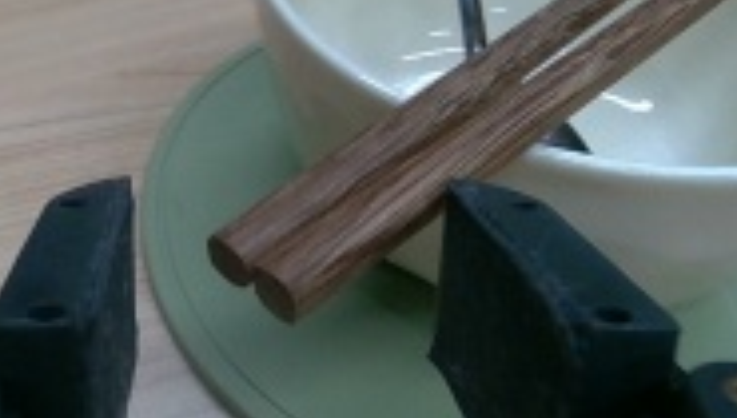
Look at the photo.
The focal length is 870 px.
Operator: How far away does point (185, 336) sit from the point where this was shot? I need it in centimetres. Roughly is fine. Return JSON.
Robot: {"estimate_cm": 17}
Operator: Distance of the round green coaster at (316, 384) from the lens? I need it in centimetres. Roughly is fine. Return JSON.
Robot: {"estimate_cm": 17}
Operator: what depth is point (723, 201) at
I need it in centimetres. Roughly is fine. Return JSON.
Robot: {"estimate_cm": 13}
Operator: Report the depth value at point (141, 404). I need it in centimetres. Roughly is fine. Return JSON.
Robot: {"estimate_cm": 17}
